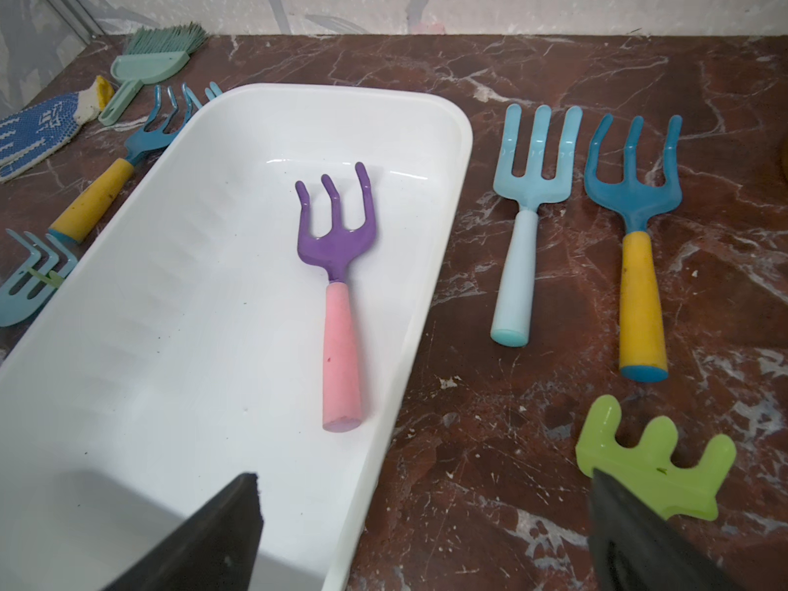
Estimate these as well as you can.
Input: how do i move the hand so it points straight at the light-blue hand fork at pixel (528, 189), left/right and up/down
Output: 0.090 m right; 0.038 m up
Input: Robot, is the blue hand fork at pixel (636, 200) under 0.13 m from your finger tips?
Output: Nope
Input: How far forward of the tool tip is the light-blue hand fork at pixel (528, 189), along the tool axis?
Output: Approx. 0.232 m
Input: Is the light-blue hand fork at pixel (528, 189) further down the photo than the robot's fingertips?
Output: Nope
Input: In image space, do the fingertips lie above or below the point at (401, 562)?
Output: Above
